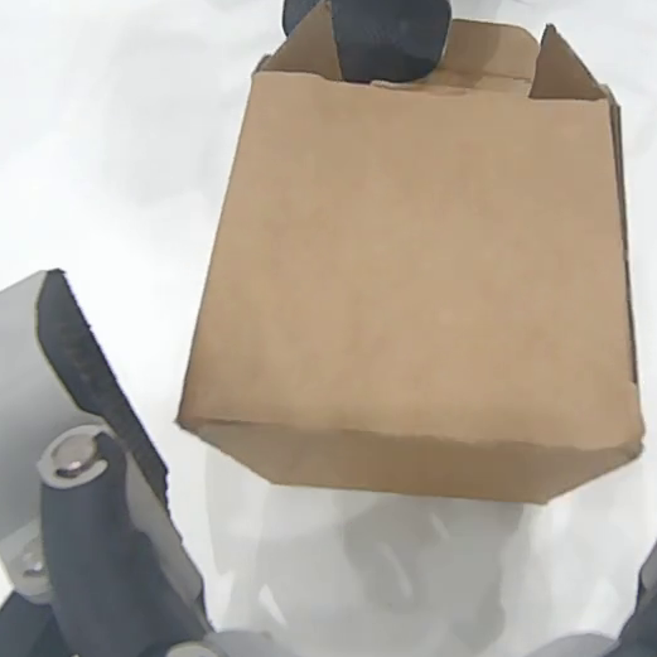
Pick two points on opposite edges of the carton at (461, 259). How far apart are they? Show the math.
Real size ≈ 7.9 cm
Edge pixels: (214, 240), (628, 272)
Size in the image = √((628 − 214)² + (272 − 240)²) = 415 px
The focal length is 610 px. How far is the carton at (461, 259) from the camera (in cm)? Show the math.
Depth = focal length × real size ÷ size in the image = 610 × 7.9 ÷ 415 = 11.6 cm
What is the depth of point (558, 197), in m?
0.121
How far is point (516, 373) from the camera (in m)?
0.103
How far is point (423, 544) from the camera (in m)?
0.169
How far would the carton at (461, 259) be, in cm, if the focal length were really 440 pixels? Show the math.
Depth = focal length × real size ÷ size in the image = 440 × 7.9 ÷ 415 = 8.4 cm
